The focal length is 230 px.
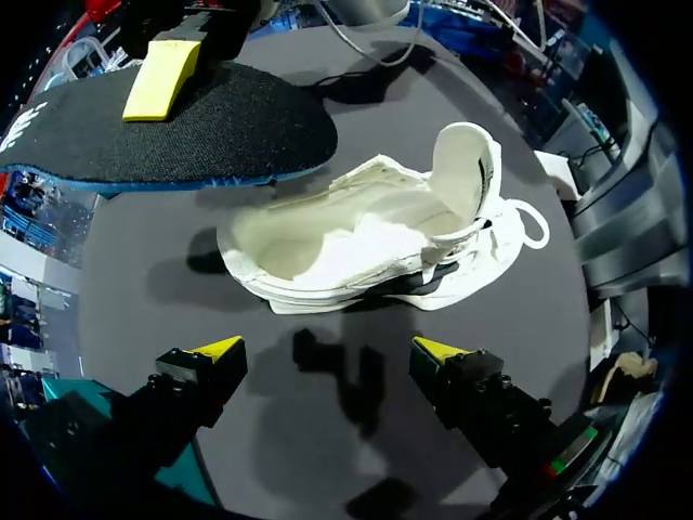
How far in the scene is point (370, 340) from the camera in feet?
0.703

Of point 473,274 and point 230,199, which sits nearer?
point 473,274

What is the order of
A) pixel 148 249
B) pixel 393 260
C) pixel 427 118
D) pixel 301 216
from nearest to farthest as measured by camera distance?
pixel 393 260 → pixel 301 216 → pixel 148 249 → pixel 427 118

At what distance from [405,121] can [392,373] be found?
0.342 metres

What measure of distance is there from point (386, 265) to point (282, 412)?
0.625 ft

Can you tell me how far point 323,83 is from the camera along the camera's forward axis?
0.339 metres

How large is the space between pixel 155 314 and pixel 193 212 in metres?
0.152

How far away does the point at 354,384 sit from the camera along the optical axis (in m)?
0.202

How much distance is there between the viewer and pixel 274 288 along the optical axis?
5.68 inches

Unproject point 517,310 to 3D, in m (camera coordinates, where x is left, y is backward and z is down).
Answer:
(-0.214, -0.210, 0.061)

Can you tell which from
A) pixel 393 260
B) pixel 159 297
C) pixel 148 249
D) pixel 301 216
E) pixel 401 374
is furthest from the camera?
pixel 148 249

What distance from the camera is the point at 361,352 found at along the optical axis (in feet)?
0.693

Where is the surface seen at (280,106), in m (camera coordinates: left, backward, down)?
(0.027, -0.086, -0.070)

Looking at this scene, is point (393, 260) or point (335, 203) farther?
point (335, 203)

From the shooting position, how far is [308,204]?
0.530ft

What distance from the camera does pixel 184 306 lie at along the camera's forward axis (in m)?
0.232

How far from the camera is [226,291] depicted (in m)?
0.235

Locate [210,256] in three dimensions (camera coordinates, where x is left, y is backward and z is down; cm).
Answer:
(15.7, -24.8, -0.4)

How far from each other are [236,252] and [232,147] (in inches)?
3.13

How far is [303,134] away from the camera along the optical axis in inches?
3.55

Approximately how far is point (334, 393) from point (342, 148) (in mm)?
294

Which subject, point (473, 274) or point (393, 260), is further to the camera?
point (473, 274)
